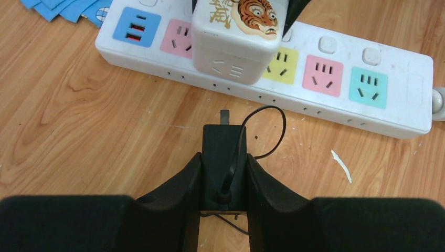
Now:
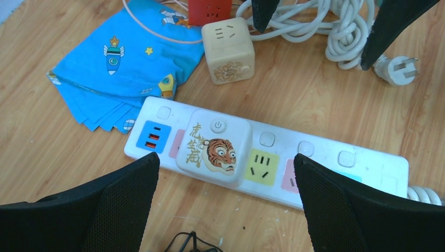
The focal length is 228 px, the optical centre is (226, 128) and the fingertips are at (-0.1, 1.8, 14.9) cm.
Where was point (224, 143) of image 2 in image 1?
[259, 1]
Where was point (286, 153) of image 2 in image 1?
[306, 49]
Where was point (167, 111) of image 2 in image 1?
out of view
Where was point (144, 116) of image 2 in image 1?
[121, 2]
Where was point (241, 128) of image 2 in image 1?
out of view
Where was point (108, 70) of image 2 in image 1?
out of view
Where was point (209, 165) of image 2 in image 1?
[242, 26]
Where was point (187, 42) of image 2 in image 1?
out of view
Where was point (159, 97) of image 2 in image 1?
out of view
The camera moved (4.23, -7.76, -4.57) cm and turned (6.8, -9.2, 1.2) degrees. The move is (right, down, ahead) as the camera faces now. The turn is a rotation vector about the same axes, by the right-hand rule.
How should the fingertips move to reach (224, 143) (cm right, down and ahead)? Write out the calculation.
Match in image 1: (259, 1)
Lens distortion: small
Corrected for the turn = (259, 1) rotated by (-6.8, 9.2, -1.2) degrees = (292, 30)
Disparity in y = 30 − 143 = -113 px
Pixels from centre = 30 − 128 = -98 px
Depth = (focal length × move down − pixels from centre × move ahead) / disparity = (228 × (-7.76) − (-98) × (-4.57)) / (-113) = (-1769.28 − 447.86) / (-113) = -2217.14 / (-113) = 19.6 cm
Right of the camera = (x − centre x) × depth / focal length = (224 − 226) × 19.6 / 228 = -0.2 cm
Down from the camera = (y − centre y) × depth / focal length = (143 − 128) × 19.6 / 228 = 1.3 cm
From the fingertips = (right, down, depth) − fingertips = (-0.2, 1.3, 19.6) − (-0.1, 1.8, 14.9) = (-0.1, -0.5, 4.7) cm
Between the fingers? no
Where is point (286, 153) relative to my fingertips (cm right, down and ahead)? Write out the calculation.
Match in image 1: (306, 49)
Lens distortion: small
Corrected for the turn = (306, 49) rotated by (-6.8, 9.2, -1.2) degrees = (345, 72)
Disparity in y = 72 − 153 = -81 px
Pixels from centre = 72 − 128 = -56 px
Depth = (focal length × move down − pixels from centre × move ahead) / disparity = (228 × (-7.76) − (-56) × (-4.57)) / (-81) = (-1769.28 − 255.92) / (-81) = -2025.2 / (-81) = 25.0 cm
Right of the camera = (x − centre x) × depth / focal length = (286 − 226) × 25.0 / 228 = 6.6 cm
Down from the camera = (y − centre y) × depth / focal length = (153 − 128) × 25.0 / 228 = 2.7 cm
From the fingertips = (right, down, depth) − fingertips = (6.6, 2.7, 25.0) − (-0.1, 1.8, 14.9) = (6.7, 0.9, 10.1) cm
Between the fingers? no
